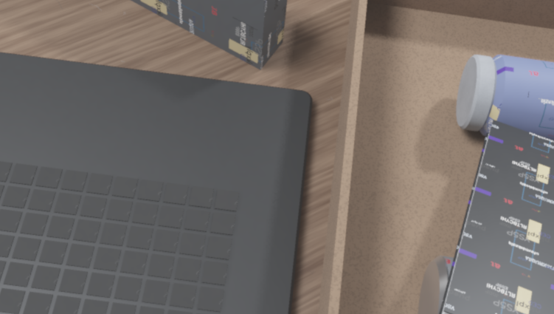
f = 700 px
point-to-point distance the jar at (524, 97)–the surface at (7, 205): 38.7 cm
the surface at (160, 246) or the surface at (395, 80) nearer camera: the surface at (160, 246)
the jar at (524, 97) depth from viewpoint: 52.0 cm
the surface at (420, 182) depth value: 54.6 cm
the surface at (153, 196) distance to camera: 51.5 cm
the surface at (7, 205) depth value: 50.4 cm
